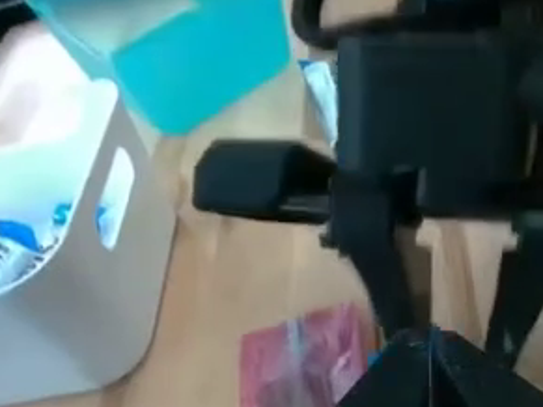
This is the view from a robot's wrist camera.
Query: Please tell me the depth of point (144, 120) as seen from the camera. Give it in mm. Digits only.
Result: 450
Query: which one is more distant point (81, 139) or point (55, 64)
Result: point (55, 64)
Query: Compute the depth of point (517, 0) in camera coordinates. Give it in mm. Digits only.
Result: 180
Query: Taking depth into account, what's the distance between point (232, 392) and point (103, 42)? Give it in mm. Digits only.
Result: 377
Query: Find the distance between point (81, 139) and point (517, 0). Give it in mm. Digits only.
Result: 247
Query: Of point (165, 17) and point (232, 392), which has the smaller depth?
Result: point (232, 392)
